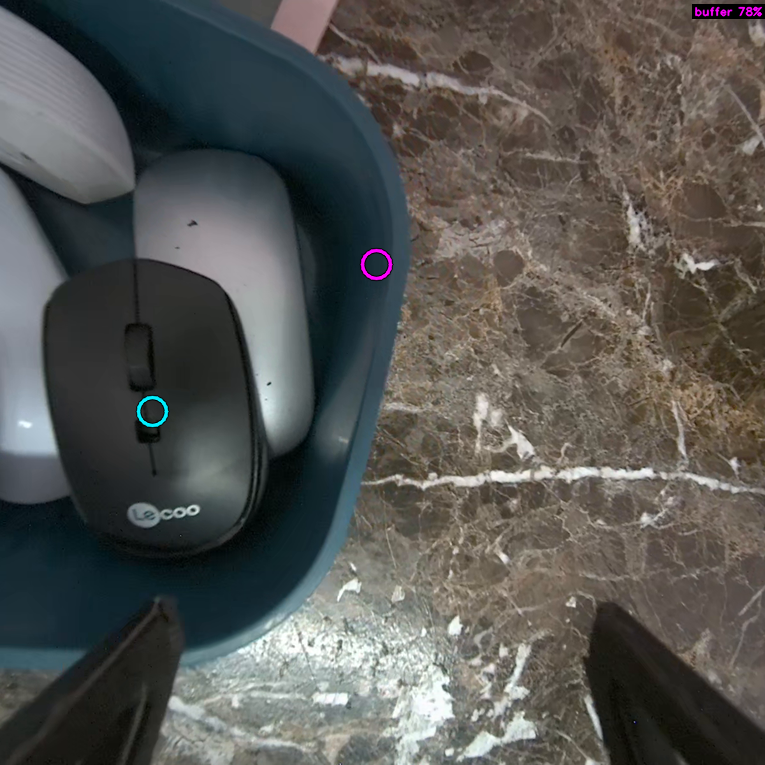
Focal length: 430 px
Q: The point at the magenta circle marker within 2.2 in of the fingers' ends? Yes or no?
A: No
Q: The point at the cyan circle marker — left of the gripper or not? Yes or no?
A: Yes
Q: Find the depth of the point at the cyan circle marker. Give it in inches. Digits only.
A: 4.9
